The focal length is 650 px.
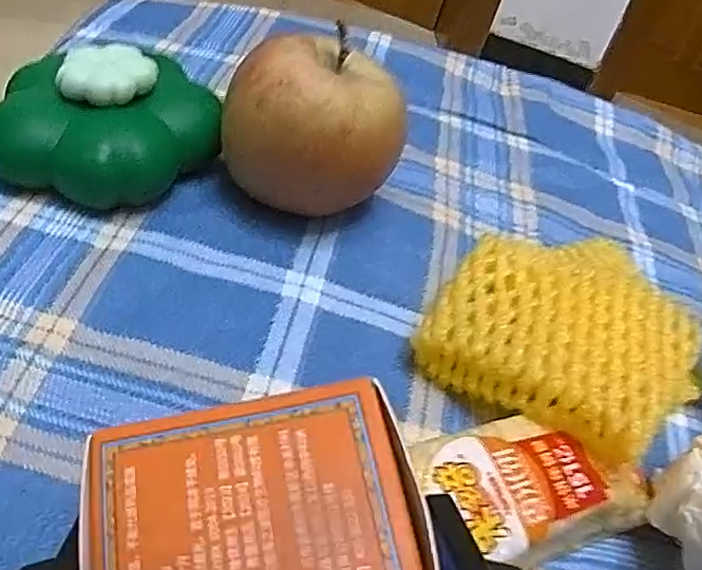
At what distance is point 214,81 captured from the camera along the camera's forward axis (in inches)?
11.88

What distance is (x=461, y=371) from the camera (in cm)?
19.4

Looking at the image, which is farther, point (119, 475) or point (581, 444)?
point (581, 444)

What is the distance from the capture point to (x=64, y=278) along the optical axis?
0.631 feet

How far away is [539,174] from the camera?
31.6 cm

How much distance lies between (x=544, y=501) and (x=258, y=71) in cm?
16.1

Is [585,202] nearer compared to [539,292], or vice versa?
[539,292]

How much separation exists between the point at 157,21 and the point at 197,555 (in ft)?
1.091

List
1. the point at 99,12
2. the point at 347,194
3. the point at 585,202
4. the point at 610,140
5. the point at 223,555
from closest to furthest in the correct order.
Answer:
the point at 223,555 < the point at 347,194 < the point at 585,202 < the point at 99,12 < the point at 610,140

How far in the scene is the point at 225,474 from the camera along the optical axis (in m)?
0.088

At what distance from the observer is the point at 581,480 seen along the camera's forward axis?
0.167 m

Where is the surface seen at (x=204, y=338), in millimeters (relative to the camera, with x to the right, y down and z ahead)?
(-44, 16, 191)

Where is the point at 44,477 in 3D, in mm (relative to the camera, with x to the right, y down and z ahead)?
(-76, 48, 145)

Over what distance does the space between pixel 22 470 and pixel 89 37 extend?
0.255 m

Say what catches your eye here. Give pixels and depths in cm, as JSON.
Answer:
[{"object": "apple", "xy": [316, 126], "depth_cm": 20.9}]

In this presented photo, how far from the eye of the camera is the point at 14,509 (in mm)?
136

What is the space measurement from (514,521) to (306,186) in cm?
12.8

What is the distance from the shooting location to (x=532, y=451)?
0.553 feet
